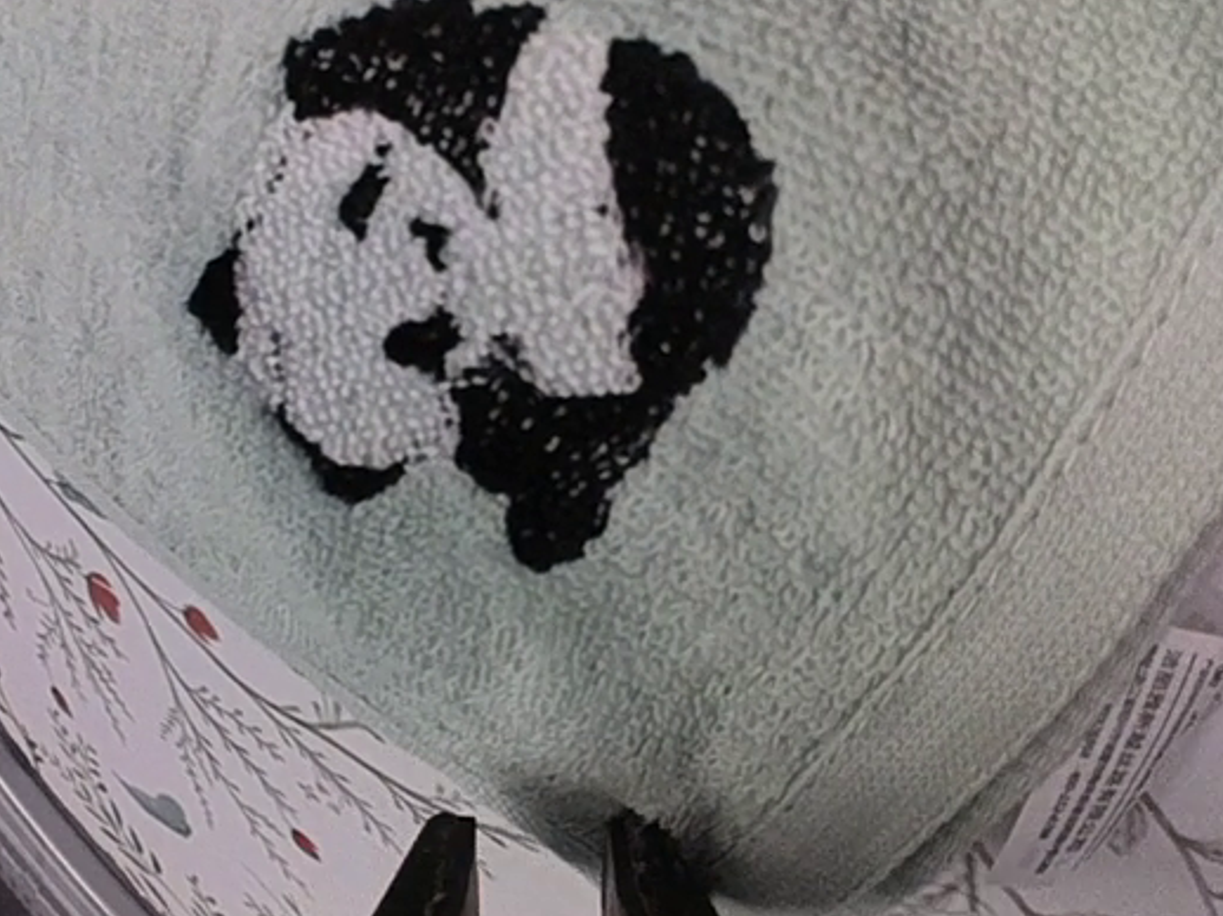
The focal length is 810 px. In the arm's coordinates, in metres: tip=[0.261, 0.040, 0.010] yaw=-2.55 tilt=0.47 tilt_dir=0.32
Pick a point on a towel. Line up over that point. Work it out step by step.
Towel: pixel (664, 317)
Where the gripper would land: (555, 820)
Error right in the picture ≈ 0.012 m
Error up in the picture ≈ 0.066 m
Picture right, in the arm's axes = (cos(yaw), sin(yaw)) = (cos(-2.55), sin(-2.55)) = (-0.830, -0.558)
Picture up, in the arm's axes = (-sin(yaw), cos(yaw)) = (0.558, -0.830)
Move = error right · picture right + error up · picture up = 0.012 · (-0.830, -0.558) + 0.066 · (0.558, -0.830) = (0.027, -0.061) m
New position = tip + move = (0.261, 0.040) + (0.027, -0.061) = (0.288, -0.021) m
Length of the move = √(0.027² + (-0.061)²) = 0.067 m
Already lined up (within 0.02 m)? 0.067 ≥ 0.02, so no
